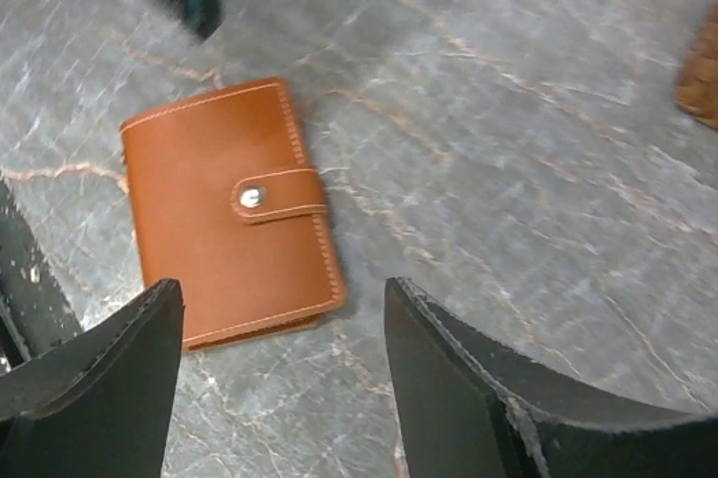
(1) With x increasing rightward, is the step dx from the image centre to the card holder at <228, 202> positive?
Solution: no
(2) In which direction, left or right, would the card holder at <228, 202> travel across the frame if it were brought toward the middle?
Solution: right
